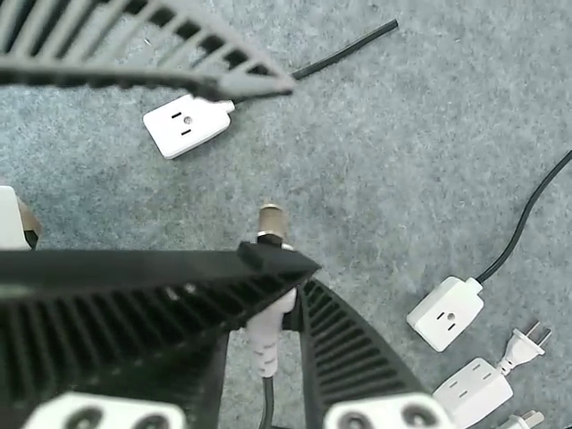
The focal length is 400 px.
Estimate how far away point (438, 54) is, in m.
0.300
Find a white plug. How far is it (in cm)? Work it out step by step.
Position in the image: (188, 121)
Endpoints: (180, 97), (203, 142)
Span in pixels = √((203 − 180)² + (142 − 97)²) = 51 px
Real span ≈ 3.1 cm
Distance = focal length × real span ÷ span in pixels = 400 × 3.1 ÷ 51 = 24.3 cm
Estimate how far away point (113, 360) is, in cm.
6.9
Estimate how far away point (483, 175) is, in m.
0.308
